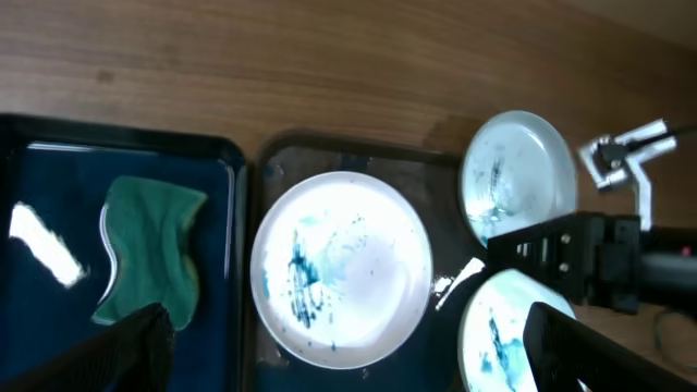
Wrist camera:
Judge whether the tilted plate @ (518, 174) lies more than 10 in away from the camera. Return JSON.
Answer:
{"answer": true}
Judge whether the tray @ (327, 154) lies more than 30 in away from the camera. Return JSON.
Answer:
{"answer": false}
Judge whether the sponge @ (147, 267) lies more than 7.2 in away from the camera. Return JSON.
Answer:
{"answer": true}
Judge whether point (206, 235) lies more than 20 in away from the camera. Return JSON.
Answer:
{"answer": false}
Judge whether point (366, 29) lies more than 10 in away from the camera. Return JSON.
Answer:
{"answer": true}
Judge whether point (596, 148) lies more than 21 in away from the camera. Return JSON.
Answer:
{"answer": false}
